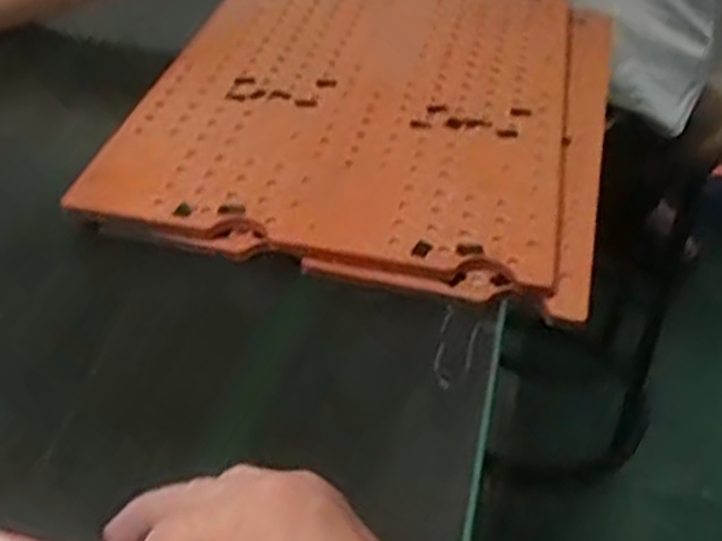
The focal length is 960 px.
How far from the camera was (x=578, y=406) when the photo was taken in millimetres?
1403

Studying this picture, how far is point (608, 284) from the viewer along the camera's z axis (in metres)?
1.515

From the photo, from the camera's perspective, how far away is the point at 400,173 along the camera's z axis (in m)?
0.584

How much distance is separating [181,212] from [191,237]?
0.059 ft

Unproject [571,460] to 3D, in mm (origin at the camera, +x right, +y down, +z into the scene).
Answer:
(305, 275, 1391)

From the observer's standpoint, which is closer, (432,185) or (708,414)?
(432,185)

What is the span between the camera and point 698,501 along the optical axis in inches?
53.88

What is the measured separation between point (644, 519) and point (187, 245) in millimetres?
1034

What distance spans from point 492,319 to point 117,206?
0.713 ft

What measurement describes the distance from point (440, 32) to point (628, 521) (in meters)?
0.882

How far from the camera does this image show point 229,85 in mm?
657

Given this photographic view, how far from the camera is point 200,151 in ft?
1.926

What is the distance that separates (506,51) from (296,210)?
0.846 ft

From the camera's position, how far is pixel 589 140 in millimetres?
647

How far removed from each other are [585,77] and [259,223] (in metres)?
0.308

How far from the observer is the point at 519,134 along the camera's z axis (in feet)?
2.043

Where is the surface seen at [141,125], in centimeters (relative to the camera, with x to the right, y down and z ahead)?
(-14.0, -9.3, 61.1)

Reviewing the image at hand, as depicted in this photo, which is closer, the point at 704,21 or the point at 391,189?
the point at 391,189

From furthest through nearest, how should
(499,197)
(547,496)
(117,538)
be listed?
(547,496) > (499,197) > (117,538)

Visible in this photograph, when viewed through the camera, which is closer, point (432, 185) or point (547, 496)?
point (432, 185)

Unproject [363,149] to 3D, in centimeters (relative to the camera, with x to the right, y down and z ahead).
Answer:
(0.2, -7.6, 60.3)

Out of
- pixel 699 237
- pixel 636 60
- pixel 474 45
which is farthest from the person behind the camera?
pixel 699 237

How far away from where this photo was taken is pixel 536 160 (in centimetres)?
60.0
